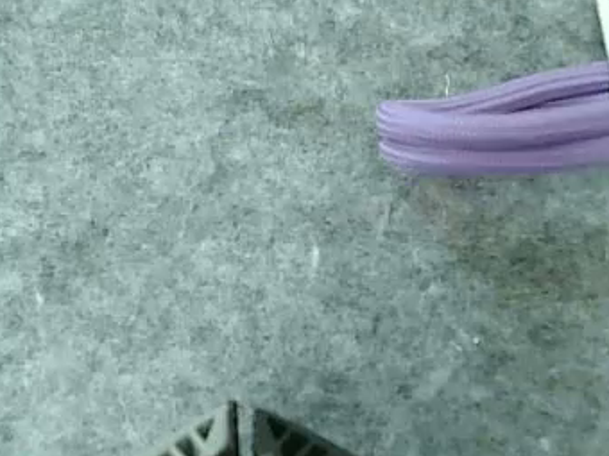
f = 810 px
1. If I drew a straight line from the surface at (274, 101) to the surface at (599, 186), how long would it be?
2.7 in
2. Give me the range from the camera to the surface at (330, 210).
6.5 in
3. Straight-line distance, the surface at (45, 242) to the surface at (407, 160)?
2.9 in
